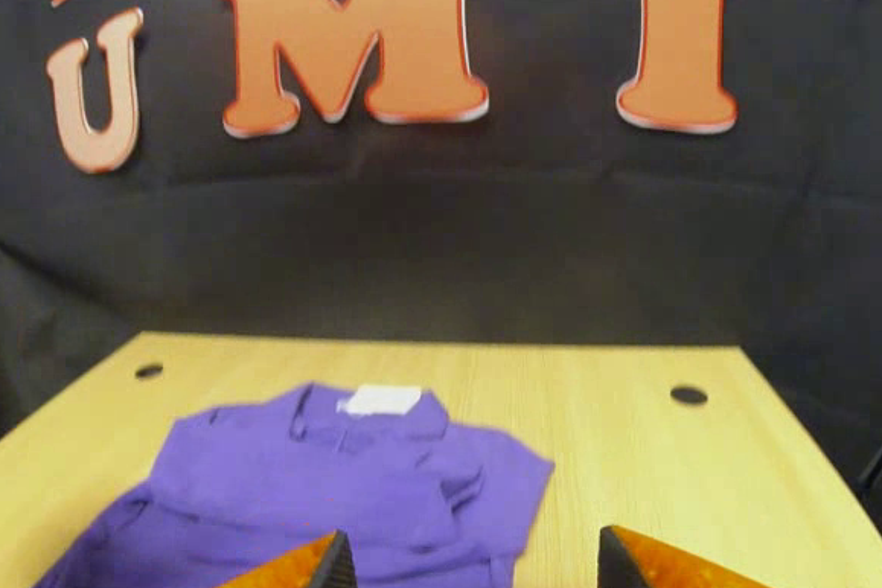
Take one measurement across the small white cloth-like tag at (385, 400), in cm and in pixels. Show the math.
Actual size ≈ 9.8 cm
Edges: (343, 400), (418, 400)
Size in the image = 418 - 343 = 75 px
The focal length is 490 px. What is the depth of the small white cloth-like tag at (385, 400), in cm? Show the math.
Depth = focal length · actual size / size in the image = 490 · 9.8 / 75 = 64.0 cm
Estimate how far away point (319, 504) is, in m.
0.40
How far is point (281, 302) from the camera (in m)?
0.75
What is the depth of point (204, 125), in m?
0.56
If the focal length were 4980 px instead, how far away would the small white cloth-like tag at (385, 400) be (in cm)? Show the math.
Depth = focal length · actual size / size in the image = 4980 · 9.8 / 75 = 650.7 cm
